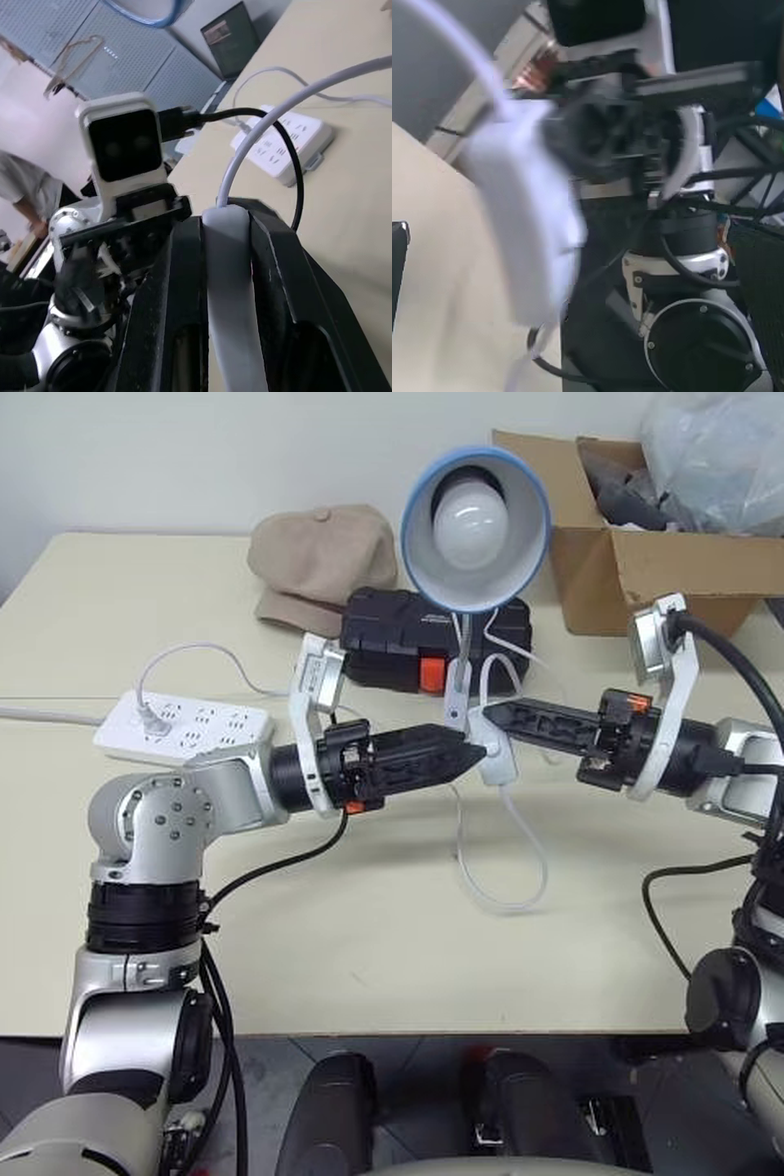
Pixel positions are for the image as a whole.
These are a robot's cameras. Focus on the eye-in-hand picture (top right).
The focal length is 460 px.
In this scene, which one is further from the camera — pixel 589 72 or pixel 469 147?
pixel 589 72

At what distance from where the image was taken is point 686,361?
0.936ft

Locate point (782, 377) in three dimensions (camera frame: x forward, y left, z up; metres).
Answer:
(0.086, -0.034, -0.032)

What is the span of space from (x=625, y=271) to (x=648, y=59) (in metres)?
0.162

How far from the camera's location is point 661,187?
20.4 cm

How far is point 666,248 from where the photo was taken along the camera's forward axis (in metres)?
0.290

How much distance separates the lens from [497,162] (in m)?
0.092

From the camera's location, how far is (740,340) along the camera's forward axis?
277 mm

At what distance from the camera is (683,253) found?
11.75 inches

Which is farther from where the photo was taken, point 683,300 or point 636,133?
point 683,300

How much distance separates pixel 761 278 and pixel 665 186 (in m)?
0.113

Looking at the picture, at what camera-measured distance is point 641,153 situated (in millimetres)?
155

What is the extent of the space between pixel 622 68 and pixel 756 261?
0.352 ft

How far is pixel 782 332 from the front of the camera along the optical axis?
0.086 metres

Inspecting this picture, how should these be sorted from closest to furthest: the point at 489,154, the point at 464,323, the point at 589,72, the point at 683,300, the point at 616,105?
the point at 489,154
the point at 616,105
the point at 589,72
the point at 683,300
the point at 464,323

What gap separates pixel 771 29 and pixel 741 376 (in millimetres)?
833

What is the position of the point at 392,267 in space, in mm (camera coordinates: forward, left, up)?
(88, 39, -14)
